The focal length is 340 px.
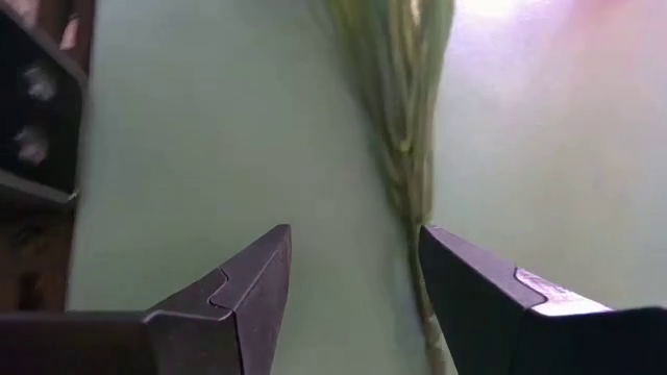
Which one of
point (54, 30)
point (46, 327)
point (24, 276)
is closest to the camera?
point (46, 327)

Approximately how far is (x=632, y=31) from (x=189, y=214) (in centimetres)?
28.0

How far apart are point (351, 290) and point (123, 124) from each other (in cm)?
10.5

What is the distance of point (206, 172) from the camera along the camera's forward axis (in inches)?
4.98

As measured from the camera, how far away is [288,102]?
5.59 inches

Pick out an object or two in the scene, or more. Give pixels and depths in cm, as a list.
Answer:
- stems (401, 156): 13.6 cm

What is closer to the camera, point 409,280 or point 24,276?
point 24,276

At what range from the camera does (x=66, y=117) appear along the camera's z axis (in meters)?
0.105

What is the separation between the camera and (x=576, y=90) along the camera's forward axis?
0.612ft

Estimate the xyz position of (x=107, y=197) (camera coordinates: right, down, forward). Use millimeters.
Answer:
(-78, 5, 116)

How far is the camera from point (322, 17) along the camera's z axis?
0.513ft

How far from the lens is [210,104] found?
0.134 metres

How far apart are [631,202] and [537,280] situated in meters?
0.157

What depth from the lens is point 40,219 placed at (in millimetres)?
106

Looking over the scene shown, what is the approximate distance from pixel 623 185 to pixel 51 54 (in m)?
0.252

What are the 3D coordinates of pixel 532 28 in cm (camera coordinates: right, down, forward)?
(11.4, -8.9, 19.1)

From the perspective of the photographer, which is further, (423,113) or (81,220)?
(423,113)

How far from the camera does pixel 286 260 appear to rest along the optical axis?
0.095 meters
